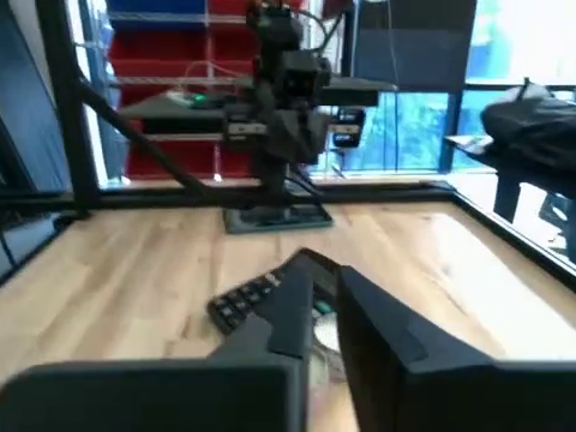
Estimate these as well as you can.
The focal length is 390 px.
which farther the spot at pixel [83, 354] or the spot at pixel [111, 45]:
The spot at pixel [111, 45].
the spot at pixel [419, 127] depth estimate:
3757 mm.
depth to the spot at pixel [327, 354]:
341 mm.
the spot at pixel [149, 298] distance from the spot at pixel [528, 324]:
448 mm.
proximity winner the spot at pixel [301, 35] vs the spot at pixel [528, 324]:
The spot at pixel [528, 324].
